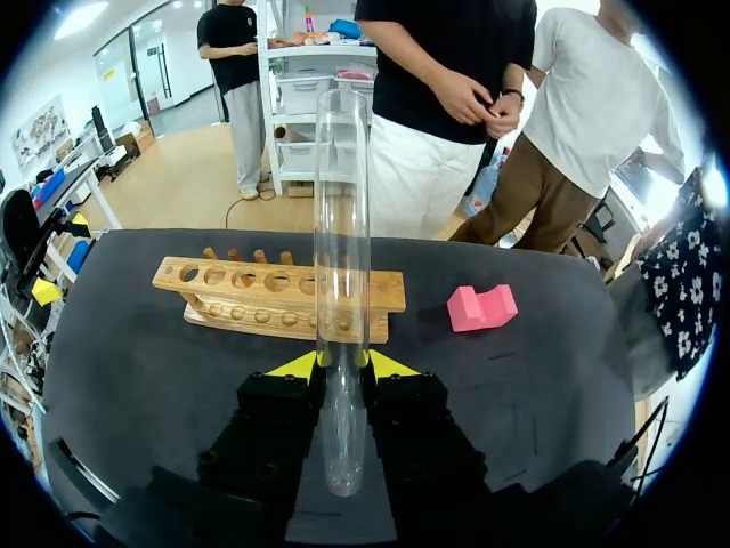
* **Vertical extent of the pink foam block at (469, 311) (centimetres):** 3.9
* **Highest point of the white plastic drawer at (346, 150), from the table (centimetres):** 20.6
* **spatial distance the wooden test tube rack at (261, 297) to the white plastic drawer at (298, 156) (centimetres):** 141.5
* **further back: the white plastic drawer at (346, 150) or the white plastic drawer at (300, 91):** white plastic drawer at (300, 91)
